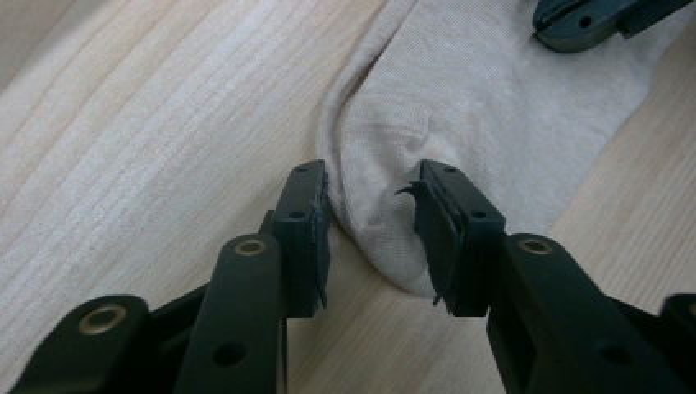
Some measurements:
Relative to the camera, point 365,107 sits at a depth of 10 centimetres.
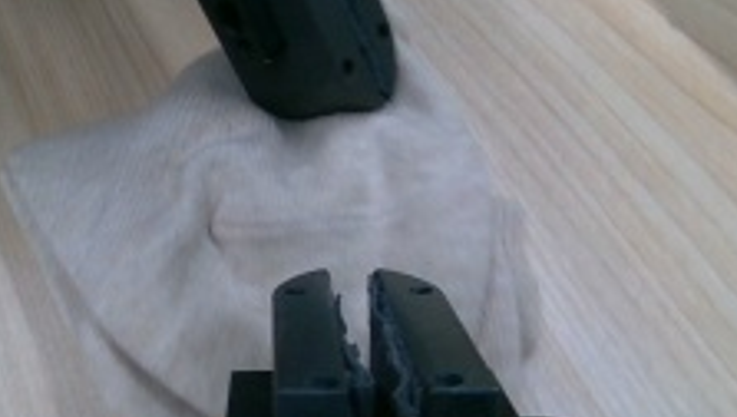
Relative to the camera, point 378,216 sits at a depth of 11 centimetres.
